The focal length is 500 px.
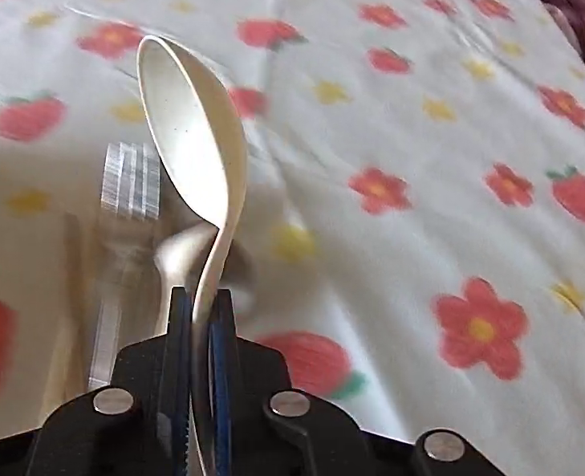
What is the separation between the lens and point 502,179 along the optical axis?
0.303m

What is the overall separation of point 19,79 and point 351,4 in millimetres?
301

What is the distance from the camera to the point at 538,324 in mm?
241

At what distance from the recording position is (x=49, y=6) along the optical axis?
1.248 ft

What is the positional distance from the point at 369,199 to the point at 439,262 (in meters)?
0.054

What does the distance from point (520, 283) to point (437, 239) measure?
55 millimetres

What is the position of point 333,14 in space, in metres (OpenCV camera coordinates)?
(0.042, -0.196, 0.408)

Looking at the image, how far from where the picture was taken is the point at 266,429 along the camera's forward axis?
81 millimetres

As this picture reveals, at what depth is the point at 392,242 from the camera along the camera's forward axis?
262 millimetres

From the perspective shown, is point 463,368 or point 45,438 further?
point 463,368

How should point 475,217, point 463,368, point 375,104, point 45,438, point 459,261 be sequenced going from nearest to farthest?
point 45,438 < point 463,368 < point 459,261 < point 475,217 < point 375,104

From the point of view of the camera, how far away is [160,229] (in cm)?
23.7

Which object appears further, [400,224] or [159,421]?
[400,224]

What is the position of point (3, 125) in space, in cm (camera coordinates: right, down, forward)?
(-18.9, -7.2, 28.0)

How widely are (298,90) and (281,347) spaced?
7.41 inches

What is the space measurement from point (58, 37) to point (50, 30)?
0.062ft

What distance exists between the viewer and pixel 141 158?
0.250m

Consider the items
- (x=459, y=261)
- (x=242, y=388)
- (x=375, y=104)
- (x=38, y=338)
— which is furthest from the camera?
(x=375, y=104)

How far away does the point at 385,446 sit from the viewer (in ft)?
0.262

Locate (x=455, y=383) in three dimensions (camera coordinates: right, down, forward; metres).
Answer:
(0.078, 0.068, 0.218)

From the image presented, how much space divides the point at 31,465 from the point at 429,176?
0.274 m

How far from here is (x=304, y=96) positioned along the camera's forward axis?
0.328 meters

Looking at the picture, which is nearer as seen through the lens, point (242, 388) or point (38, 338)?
point (242, 388)
